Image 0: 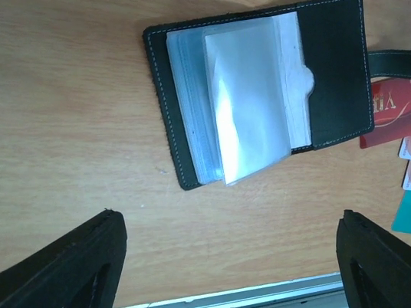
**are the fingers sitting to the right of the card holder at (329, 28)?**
No.

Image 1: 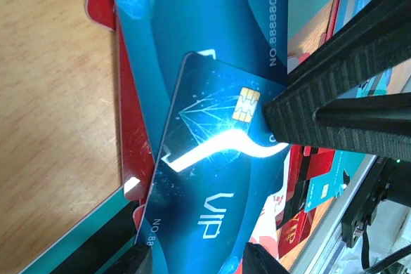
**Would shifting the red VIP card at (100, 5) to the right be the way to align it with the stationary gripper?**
Yes.

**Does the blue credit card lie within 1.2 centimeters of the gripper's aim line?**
No.

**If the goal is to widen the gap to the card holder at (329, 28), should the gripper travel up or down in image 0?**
Down.

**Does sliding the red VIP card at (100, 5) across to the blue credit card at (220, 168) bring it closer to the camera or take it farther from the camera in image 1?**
Farther.

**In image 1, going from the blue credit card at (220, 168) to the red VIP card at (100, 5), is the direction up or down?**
Up.

